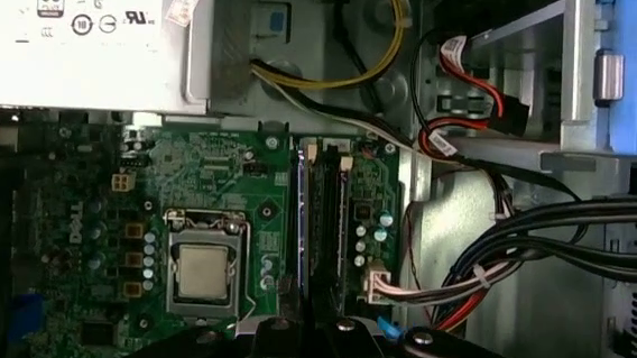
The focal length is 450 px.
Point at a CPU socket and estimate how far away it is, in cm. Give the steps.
Location: (209, 240)
Opposite edges: (167, 264), (245, 264)
Size in the image = 245 - 167 = 78 px
Actual size ≈ 4.7 cm
Depth = focal length · actual size / size in the image = 450 · 4.7 / 78 = 27.1 cm
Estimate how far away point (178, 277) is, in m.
0.273
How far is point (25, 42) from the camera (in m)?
0.138
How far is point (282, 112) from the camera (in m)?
0.286
